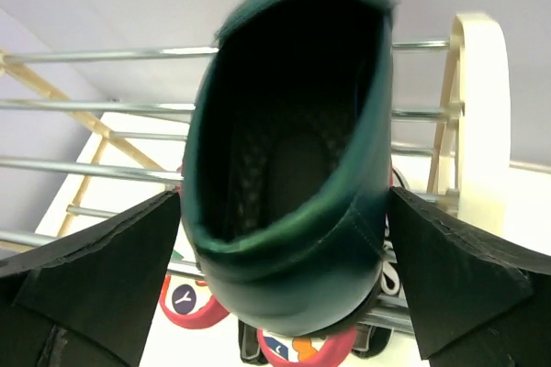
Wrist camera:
Query: How big is the gap between the gripper tips and the green shoe at 286,160?
[A] 3.1 inches [B] 0.6 inches [C] 1.0 inches [D] 1.8 inches
Result: [D]
